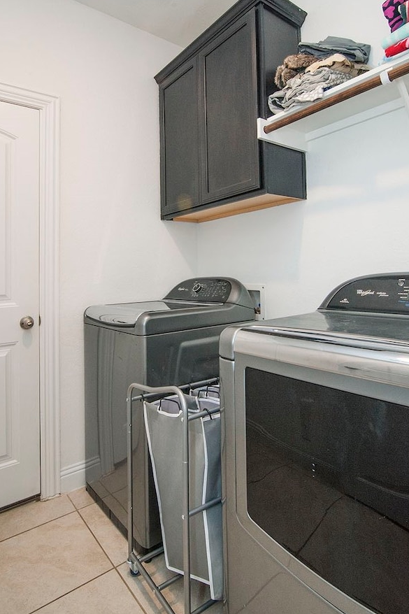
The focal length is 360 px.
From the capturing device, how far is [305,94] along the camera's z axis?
4.38 feet

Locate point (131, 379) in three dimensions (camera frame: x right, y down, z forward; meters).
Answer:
(-0.31, 0.30, 1.53)

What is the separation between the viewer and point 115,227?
2.12 metres

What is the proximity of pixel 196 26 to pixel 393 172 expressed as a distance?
1585 mm

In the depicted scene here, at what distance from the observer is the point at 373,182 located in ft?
4.83

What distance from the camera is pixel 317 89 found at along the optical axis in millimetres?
1299

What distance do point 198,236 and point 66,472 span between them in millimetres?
1620

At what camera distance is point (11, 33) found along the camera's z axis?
174 cm

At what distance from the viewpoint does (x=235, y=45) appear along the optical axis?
1.65 m

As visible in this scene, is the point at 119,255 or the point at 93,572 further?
the point at 119,255

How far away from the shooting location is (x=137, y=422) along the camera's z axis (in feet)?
4.89

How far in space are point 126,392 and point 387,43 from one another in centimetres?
155

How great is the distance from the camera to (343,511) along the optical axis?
775 mm

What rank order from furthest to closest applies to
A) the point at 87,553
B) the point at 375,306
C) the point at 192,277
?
the point at 192,277 → the point at 87,553 → the point at 375,306

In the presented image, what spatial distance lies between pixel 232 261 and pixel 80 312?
922mm

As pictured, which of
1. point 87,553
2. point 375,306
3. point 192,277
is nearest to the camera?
point 375,306

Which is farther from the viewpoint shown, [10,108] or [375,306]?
[10,108]

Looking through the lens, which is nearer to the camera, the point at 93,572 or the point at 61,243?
the point at 93,572

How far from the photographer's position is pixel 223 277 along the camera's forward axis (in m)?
2.04

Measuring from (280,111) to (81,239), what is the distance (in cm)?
120

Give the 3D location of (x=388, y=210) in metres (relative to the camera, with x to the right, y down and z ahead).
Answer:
(0.72, -0.38, 1.43)

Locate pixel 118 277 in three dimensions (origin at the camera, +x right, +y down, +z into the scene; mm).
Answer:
(-508, -177, 2140)

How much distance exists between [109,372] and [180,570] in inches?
32.3
